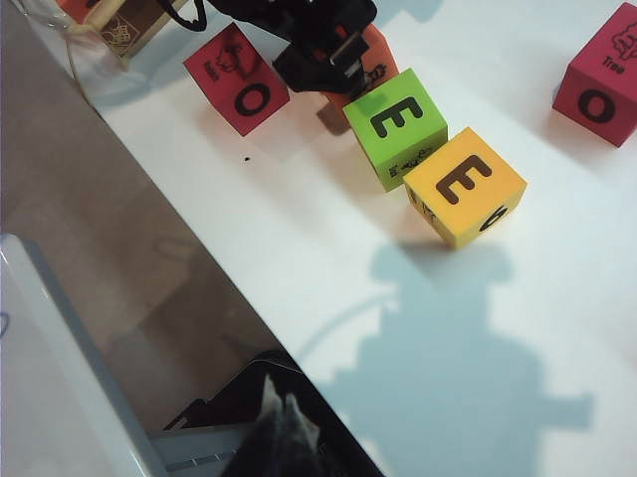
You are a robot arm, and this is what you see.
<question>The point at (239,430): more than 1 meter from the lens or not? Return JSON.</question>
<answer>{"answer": false}</answer>
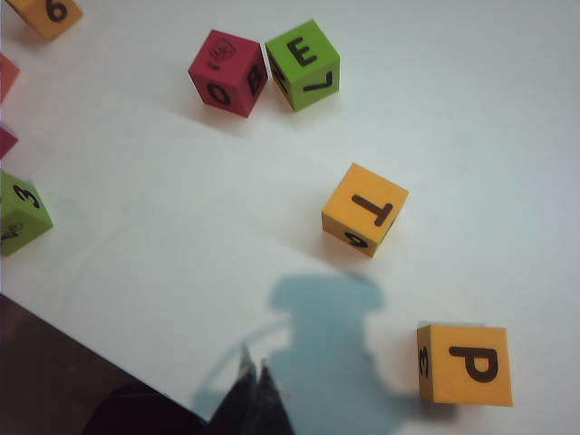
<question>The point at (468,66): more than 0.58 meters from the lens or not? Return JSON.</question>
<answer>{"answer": false}</answer>
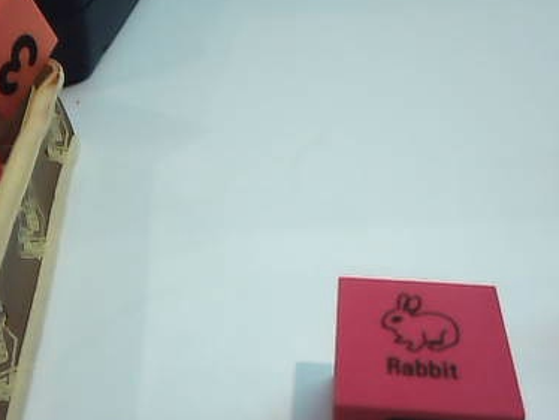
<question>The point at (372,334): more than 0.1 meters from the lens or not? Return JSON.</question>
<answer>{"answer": true}</answer>
